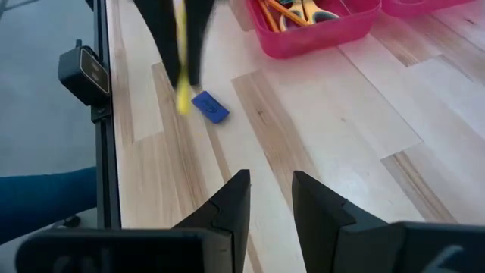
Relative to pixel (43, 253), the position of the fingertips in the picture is higher.
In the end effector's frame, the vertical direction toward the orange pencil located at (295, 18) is up.
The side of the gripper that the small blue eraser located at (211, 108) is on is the left.
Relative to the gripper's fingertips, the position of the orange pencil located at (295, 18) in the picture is higher.
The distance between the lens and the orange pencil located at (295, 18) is 29.5 centimeters.
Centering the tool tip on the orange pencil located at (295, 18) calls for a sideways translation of 4.9 centimeters right.
